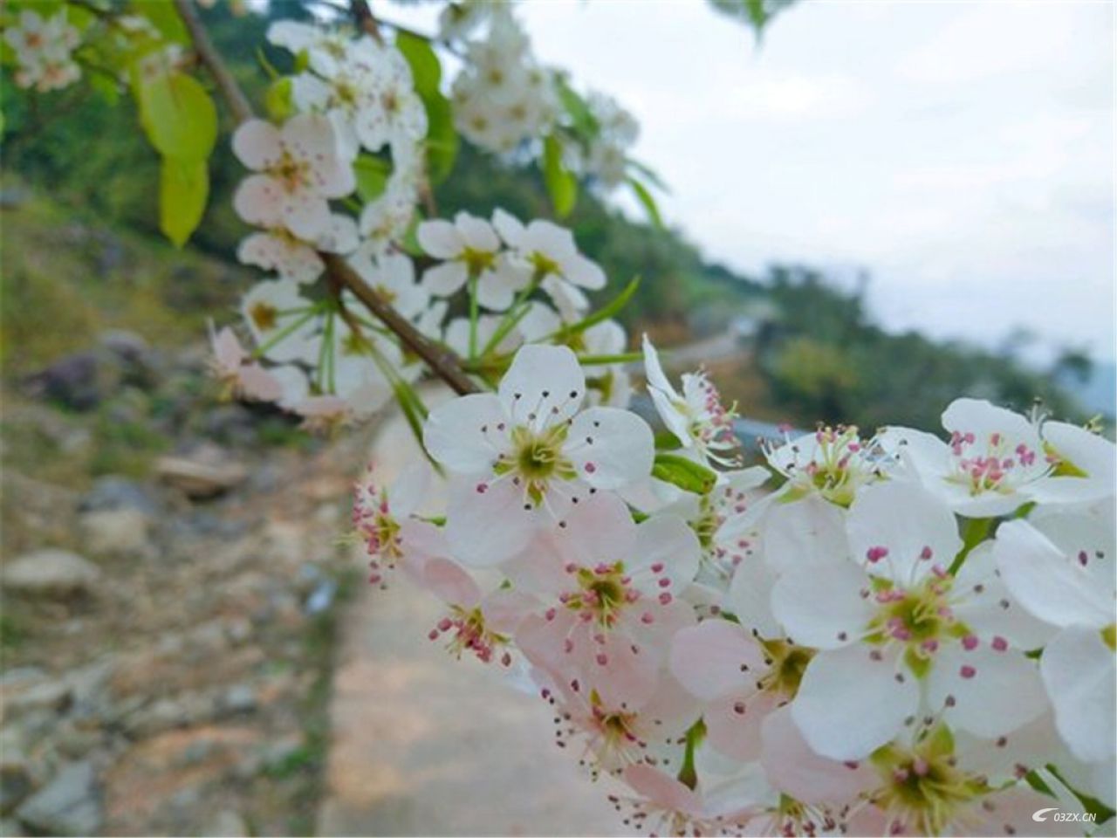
Work out how far the pink-tinged petal seen at [853, 701] is from the camera's viewpoint. Its depth is about 20.5 cm.
How far is the pear blossom seen at [906, 629] from where the picture was taken? That's 20.7 cm.
Let me know the depth of the surface at [1108, 514]. It's about 20.6 cm away.
How far away does the surface at [620, 428] sit from the point where this was shot? That's 23.1 cm.
Pick the farther one: the surface at [832, 570] or the surface at [414, 486]. The surface at [414, 486] is the more distant one.
